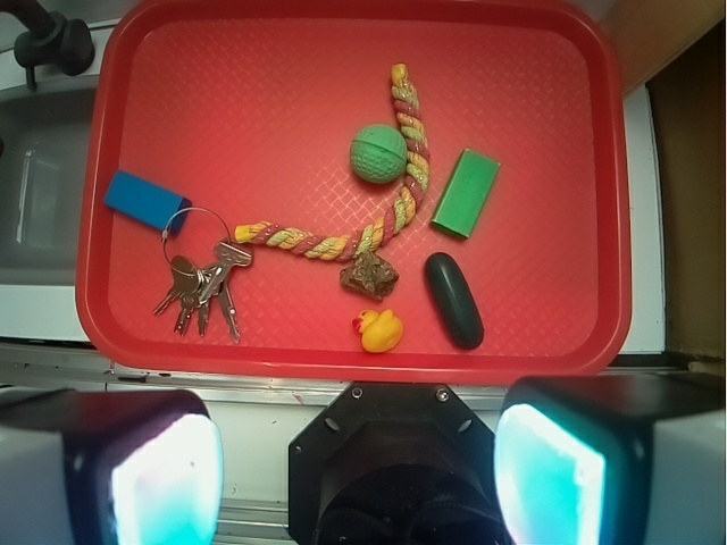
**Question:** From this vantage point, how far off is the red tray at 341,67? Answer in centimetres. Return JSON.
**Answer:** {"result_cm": 29.3}

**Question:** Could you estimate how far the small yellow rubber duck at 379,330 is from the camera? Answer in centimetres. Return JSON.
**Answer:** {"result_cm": 26.4}

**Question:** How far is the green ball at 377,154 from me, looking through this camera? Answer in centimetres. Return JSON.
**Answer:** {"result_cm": 25.5}

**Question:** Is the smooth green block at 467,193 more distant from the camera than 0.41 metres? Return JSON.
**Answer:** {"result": false}

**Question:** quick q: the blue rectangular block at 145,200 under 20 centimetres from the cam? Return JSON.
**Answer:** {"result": false}

